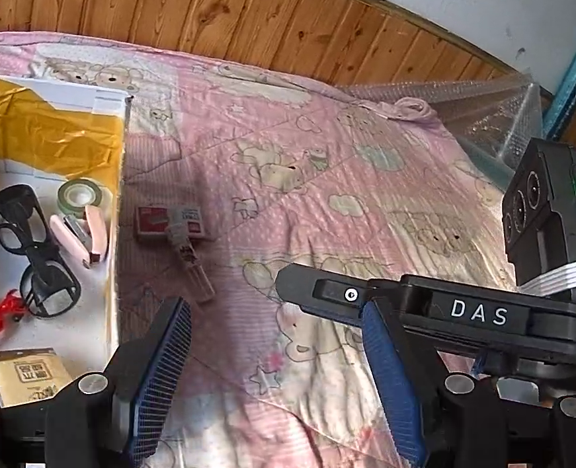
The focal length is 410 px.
**Question:** Check if point (x=364, y=39) is closer to camera than point (x=380, y=465). Yes or no?
**Answer:** no

**Question:** I want to know how far point (x=59, y=135) is from the camera. No need to be exact. Tell me briefly.
**Answer:** Its depth is about 350 millimetres.

**Question:** Measure the straight-line distance from point (x=384, y=12) to point (x=59, y=135). No need to be exact. Tell me briefly.
**Answer:** That's roughly 646 millimetres.

